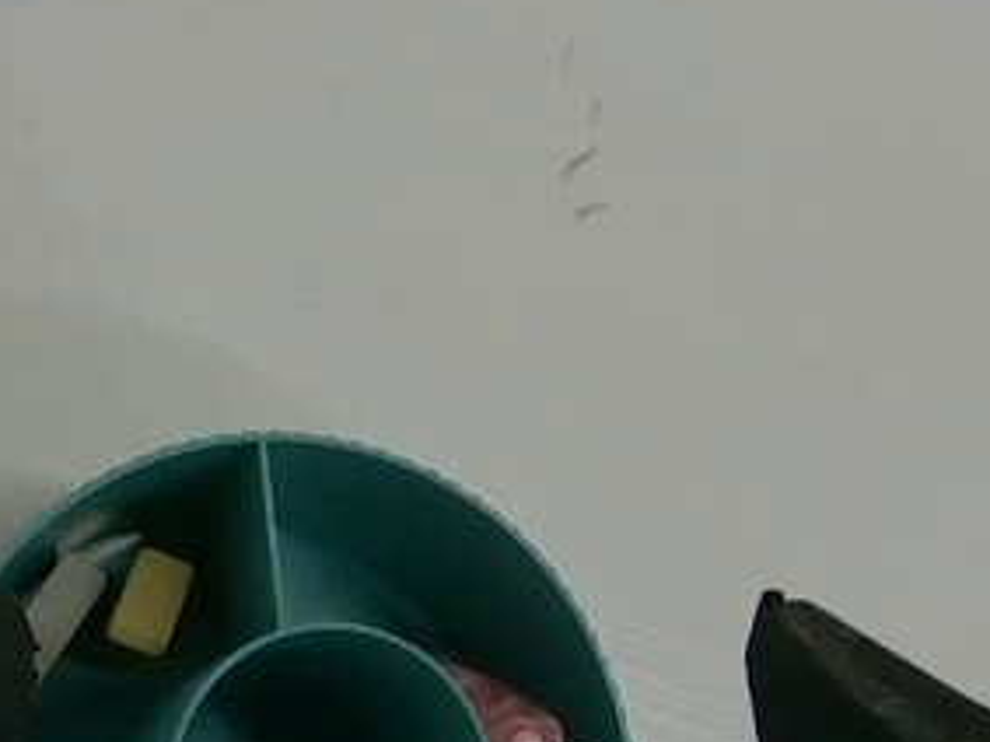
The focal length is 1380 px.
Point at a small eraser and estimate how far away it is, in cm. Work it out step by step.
Pixel: (148, 603)
Edge pixels: (133, 650), (165, 553)
Apparent size = sqrt((165 - 133)^2 + (650 - 553)^2) = 102 px
True size ≈ 2.2 cm
Depth = focal length * true size / apparent size = 1380 * 2.2 / 102 = 29.8 cm
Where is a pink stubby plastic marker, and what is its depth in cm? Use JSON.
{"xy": [522, 733], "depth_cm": 28.8}
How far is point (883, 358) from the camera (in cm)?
47.8
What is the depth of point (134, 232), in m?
0.39
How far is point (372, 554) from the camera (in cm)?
33.9
